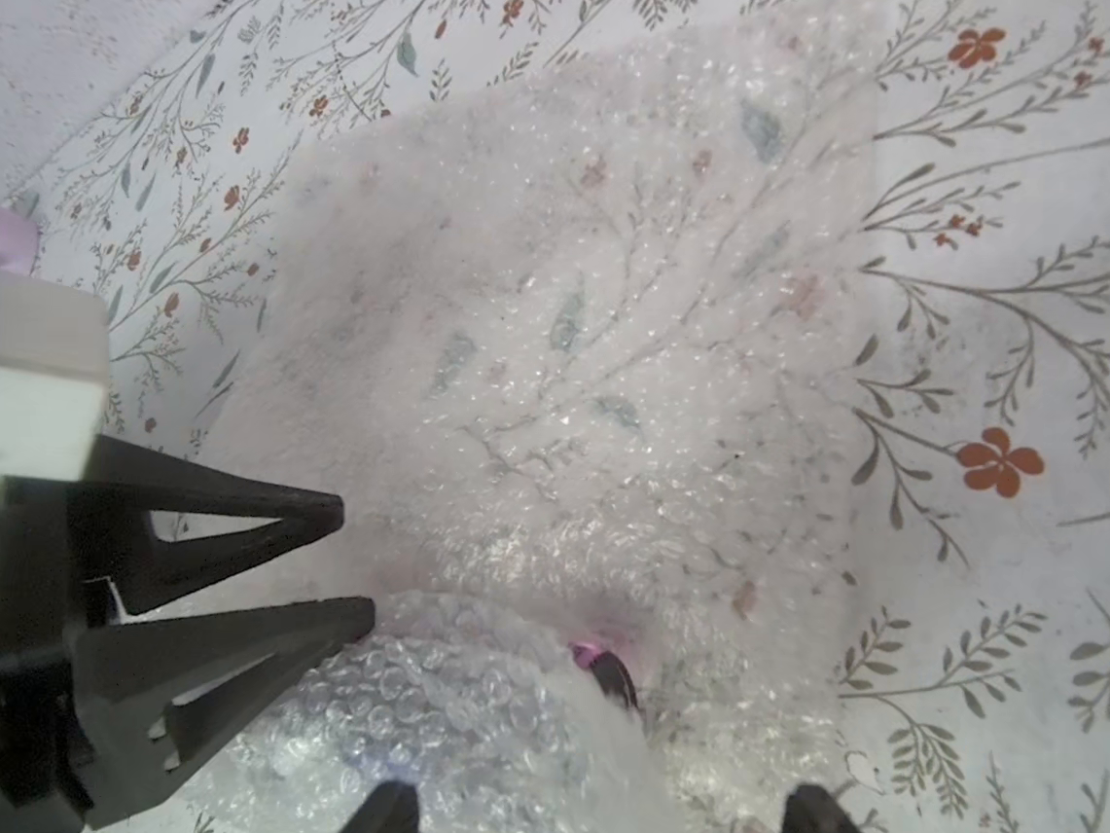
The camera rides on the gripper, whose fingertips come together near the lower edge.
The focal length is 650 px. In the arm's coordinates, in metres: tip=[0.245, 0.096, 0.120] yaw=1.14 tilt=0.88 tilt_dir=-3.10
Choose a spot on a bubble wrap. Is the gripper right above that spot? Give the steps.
Bubble wrap: at (564, 329)
Going straight down, the gripper lands at: (792, 747)
Error right in the picture ≈ -0.078 m
Error up in the picture ≈ 0.141 m
Picture right, in the arm's axes = (cos(yaw), sin(yaw)) = (cos(1.14), sin(1.14)) = (0.418, 0.909)
Picture up, in the arm's axes = (-sin(yaw), cos(yaw)) = (-0.909, 0.418)
Move = error right × picture right + error up × picture up = -0.078 × (0.418, 0.909) + 0.141 × (-0.909, 0.418) = (-0.161, -0.012) m
Goal = tip + move = (0.245, 0.096) + (-0.161, -0.012) = (0.084, 0.084) m
Distance to move = √((-0.161)² + (-0.012)²) = 0.161 m
Lined up (within 0.02 m)? 0.161 ≥ 0.02, so no
